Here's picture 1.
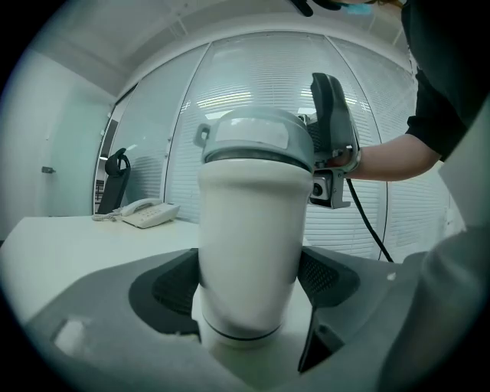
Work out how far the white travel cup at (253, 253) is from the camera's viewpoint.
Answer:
5.0 cm
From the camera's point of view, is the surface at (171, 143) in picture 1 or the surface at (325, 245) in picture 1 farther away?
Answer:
the surface at (171, 143) in picture 1
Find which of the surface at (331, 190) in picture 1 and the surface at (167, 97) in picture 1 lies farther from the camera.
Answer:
the surface at (167, 97) in picture 1
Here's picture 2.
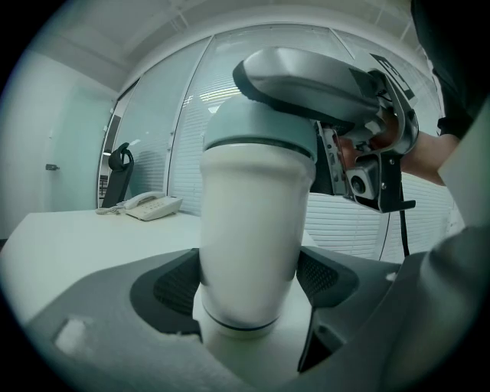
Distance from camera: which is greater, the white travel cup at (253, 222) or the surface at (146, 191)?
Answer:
the surface at (146, 191)
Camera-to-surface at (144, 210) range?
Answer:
31.7 cm
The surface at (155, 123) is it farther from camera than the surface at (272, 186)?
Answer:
yes
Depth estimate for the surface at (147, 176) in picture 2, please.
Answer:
60.7 cm
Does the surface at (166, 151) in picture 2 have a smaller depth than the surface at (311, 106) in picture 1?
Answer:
no
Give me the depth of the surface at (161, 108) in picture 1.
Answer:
59.7 cm
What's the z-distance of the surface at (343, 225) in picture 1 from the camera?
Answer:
38.5 cm
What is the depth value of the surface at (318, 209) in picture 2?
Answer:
40.6 cm
